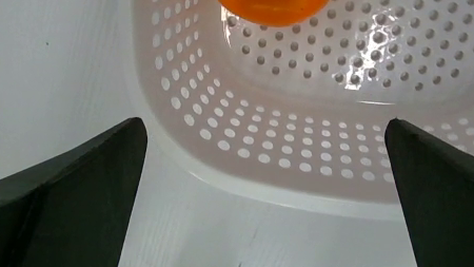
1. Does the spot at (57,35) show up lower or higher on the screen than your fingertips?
In the picture, the spot at (57,35) appears higher than the fingertips.
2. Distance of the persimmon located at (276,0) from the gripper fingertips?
8.2 cm in a straight line.
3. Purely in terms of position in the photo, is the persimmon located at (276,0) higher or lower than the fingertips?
The persimmon located at (276,0) is higher in the photo.
